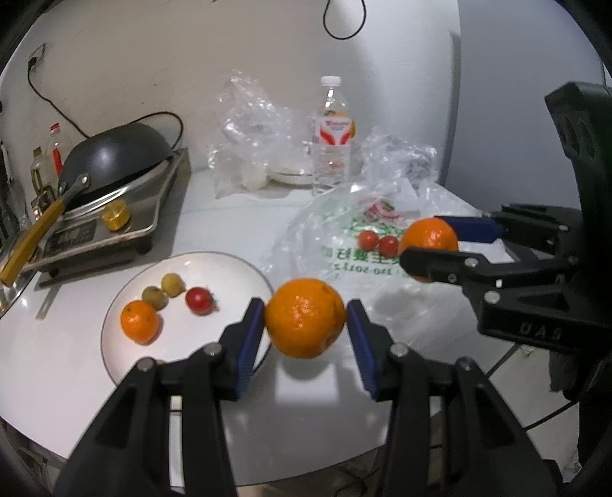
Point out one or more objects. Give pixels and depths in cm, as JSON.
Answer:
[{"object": "white plate", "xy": [126, 351], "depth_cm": 15.7}, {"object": "small mandarin", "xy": [140, 321], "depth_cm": 16.3}, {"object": "red tomato", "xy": [199, 301], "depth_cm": 19.8}]

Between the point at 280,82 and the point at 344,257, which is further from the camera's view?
the point at 280,82

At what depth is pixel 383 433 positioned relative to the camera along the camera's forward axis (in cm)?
12.6

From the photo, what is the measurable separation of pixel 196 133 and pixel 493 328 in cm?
71.5

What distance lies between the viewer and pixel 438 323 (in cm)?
20.5

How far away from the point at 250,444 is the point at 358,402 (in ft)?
0.29

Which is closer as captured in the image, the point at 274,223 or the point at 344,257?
the point at 344,257

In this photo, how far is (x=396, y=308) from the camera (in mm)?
224

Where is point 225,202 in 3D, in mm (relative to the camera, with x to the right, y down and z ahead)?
(-151, -86, 430)

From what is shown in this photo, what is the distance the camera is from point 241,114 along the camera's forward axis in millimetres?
345

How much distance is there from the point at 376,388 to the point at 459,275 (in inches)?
2.88

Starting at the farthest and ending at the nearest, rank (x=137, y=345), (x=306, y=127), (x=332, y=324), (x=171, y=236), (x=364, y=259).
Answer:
1. (x=306, y=127)
2. (x=171, y=236)
3. (x=364, y=259)
4. (x=137, y=345)
5. (x=332, y=324)

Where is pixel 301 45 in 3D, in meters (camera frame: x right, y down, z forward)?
(-0.005, -0.575, 0.485)

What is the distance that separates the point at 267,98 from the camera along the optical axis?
318 millimetres

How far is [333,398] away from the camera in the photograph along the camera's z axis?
15.4 cm

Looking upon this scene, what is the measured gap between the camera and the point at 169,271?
0.23 meters

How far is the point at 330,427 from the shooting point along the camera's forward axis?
0.438ft

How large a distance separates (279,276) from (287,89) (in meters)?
0.57
